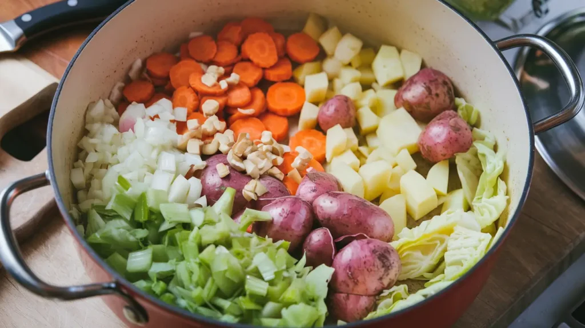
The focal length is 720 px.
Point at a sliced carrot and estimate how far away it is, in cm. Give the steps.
Location: (285, 98)
Opposite edges: (266, 100), (304, 96)
Apparent size = √((304 − 266)² + (100 − 96)²) = 38 px
Actual size ≈ 2.4 cm
Distance = focal length × actual size / apparent size = 720 × 2.4 / 38 = 45.5 cm
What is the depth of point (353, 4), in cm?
46.2
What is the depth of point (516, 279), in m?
0.390
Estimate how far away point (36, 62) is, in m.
0.461
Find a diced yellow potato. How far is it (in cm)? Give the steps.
Location: (417, 195)
Opposite edges: (408, 171), (425, 215)
Apparent size = √((425 − 408)² + (215 − 171)²) = 47 px
Actual size ≈ 2.6 cm
Distance = focal length × actual size / apparent size = 720 × 2.6 / 47 = 39.8 cm
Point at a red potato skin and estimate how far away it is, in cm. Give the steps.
Location: (352, 216)
Opposite edges: (313, 203), (393, 230)
Apparent size = √((393 − 313)² + (230 − 203)²) = 84 px
Actual size ≈ 4.4 cm
Distance = focal length × actual size / apparent size = 720 × 4.4 / 84 = 37.7 cm
